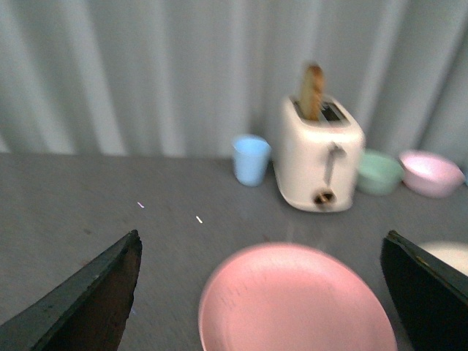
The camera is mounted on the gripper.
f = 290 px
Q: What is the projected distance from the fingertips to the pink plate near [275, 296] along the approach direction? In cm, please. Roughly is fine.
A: 19
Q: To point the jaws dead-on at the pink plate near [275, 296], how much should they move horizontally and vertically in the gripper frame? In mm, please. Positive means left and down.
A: [-50, 275]
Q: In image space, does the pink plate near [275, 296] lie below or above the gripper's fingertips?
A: below
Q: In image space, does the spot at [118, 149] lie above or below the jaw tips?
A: above
